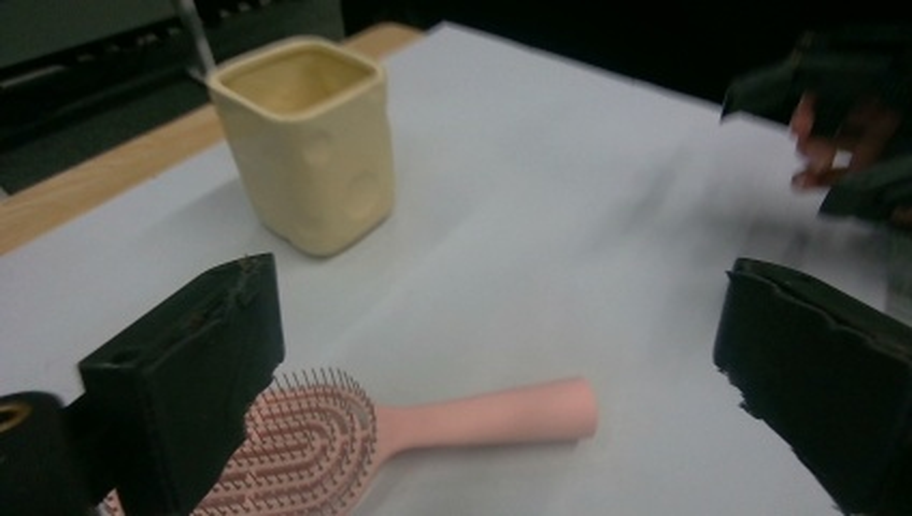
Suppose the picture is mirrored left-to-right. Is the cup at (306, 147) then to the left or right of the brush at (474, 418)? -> right
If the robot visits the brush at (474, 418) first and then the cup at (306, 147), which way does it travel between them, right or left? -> left
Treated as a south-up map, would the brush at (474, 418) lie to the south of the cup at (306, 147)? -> no
